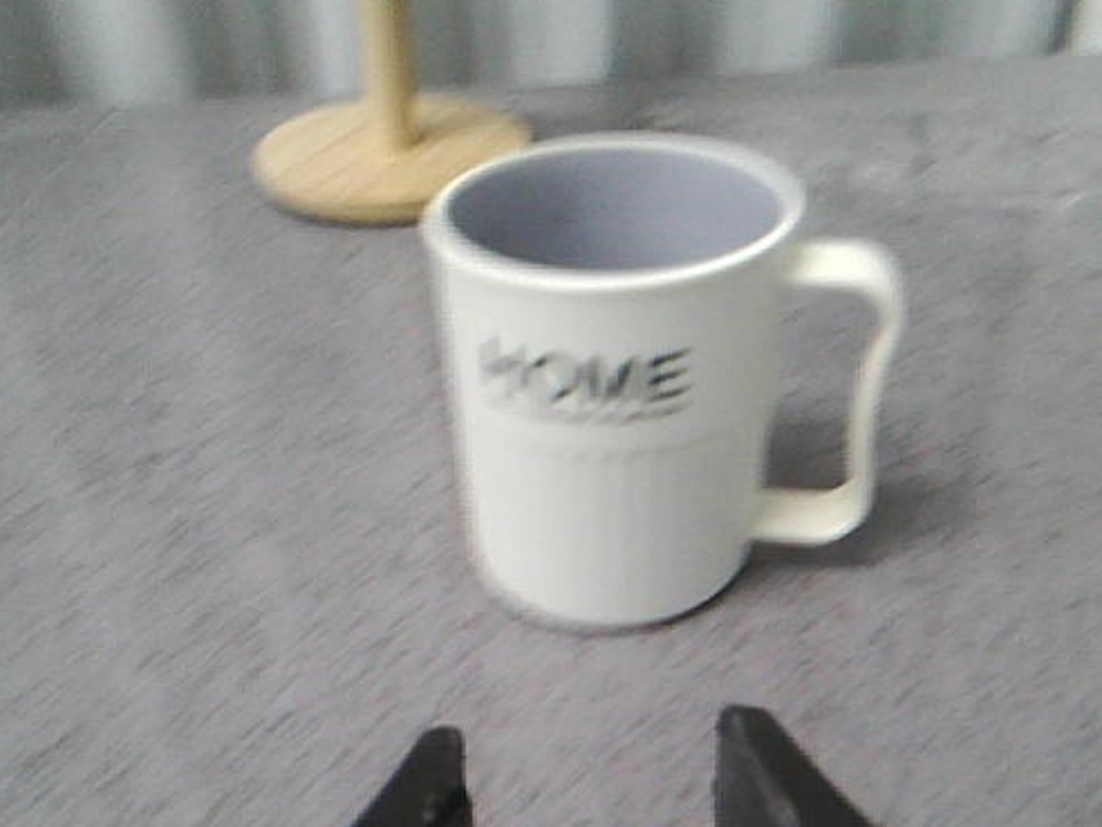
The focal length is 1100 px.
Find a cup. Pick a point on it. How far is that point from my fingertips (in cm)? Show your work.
Where the fingertips would meet: pixel (603, 799), depth ≈ 11.7 cm
Cup: pixel (617, 377), depth ≈ 23.1 cm
Forward = object depth - fingertip depth = 23.1 - 11.7 = 11.4 cm
Right of the fingertips ≈ 0.6 cm
Down from the fingertips ≈ -5.7 cm
Total distance = √(forward² + right² + down²) = √(11.4² + 0.6² + (-5.7)²) = 12.8 cm
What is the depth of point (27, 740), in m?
0.257
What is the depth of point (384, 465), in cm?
34.1
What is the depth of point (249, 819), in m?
0.237
